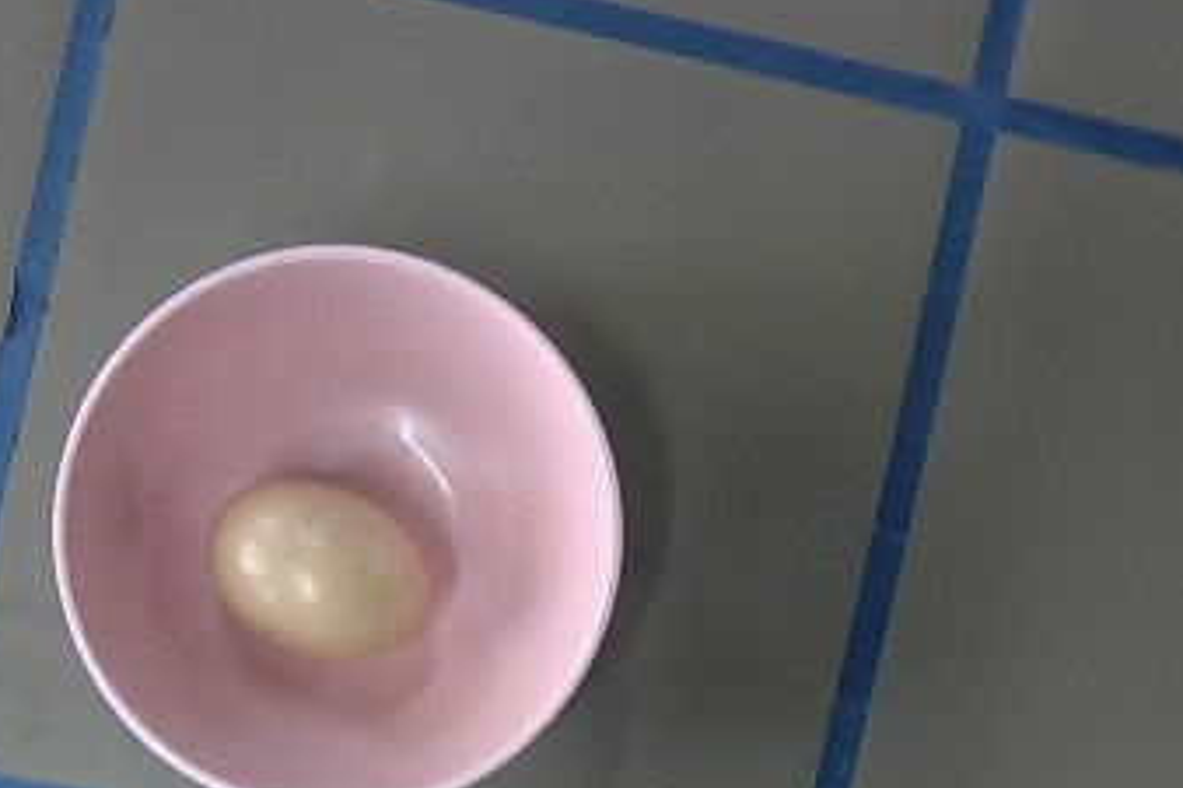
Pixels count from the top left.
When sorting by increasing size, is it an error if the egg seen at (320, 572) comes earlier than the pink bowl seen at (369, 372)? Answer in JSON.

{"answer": "no"}

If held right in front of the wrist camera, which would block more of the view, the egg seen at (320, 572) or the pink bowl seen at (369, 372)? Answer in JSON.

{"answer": "the pink bowl"}

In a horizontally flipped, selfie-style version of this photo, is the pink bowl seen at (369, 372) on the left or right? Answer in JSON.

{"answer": "right"}

